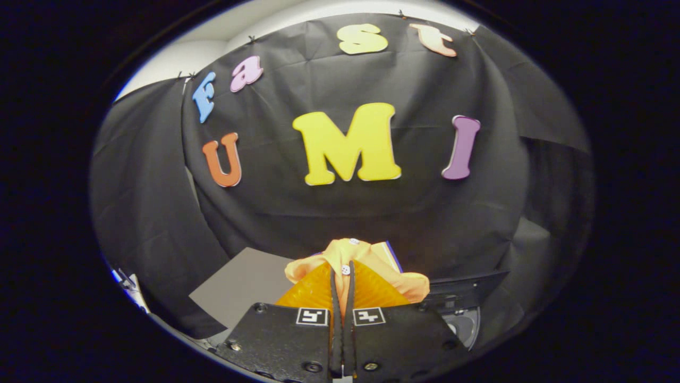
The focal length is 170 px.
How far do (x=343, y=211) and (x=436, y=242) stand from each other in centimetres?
46.5

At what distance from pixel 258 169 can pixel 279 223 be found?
0.331 meters

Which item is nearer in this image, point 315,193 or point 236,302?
point 236,302

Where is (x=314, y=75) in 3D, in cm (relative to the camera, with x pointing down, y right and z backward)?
(-51.5, -11.4, -48.8)

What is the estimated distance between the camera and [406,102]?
0.477 metres

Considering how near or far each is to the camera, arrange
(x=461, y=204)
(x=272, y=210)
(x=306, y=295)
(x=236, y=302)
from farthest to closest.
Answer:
(x=272, y=210) → (x=461, y=204) → (x=236, y=302) → (x=306, y=295)

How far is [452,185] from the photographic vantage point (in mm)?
572

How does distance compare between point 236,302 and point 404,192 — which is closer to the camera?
point 236,302

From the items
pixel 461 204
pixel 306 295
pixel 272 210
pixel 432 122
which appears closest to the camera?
pixel 306 295

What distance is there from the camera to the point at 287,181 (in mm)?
708

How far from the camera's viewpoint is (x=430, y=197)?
2.003ft

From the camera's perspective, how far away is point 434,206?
0.623 metres

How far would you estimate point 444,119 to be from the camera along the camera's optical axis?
1.559 ft

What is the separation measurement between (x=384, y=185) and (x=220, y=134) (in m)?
0.876

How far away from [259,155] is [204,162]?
19.02 inches

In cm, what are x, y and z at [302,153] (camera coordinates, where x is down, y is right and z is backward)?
(-18.0, -16.5, -63.9)

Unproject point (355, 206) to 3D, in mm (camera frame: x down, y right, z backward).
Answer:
(55, 44, -692)

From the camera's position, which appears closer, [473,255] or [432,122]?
[432,122]

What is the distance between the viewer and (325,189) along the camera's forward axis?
2.251 feet

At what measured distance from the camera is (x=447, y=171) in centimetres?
55.4

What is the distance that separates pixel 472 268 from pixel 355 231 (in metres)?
0.750

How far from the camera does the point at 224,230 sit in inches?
37.20

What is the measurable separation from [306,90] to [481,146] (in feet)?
2.344
